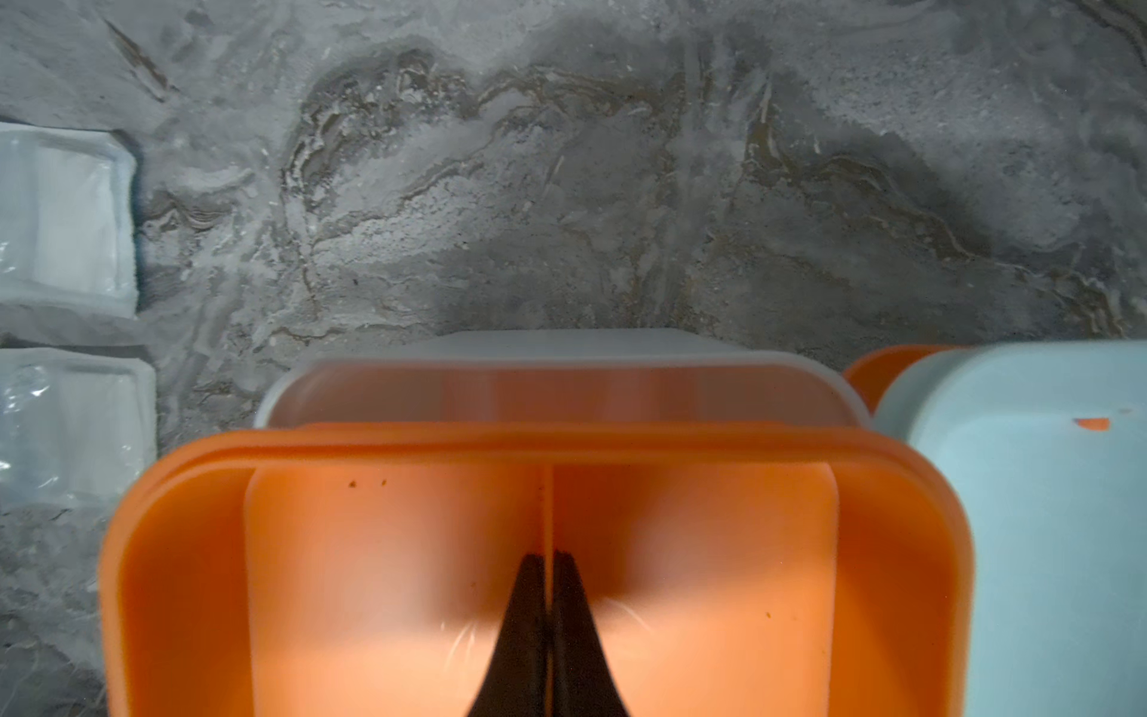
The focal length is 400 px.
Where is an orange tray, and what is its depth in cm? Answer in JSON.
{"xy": [308, 561], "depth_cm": 10.5}
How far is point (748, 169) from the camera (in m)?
0.209
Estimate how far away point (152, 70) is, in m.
0.226
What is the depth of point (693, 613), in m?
0.107
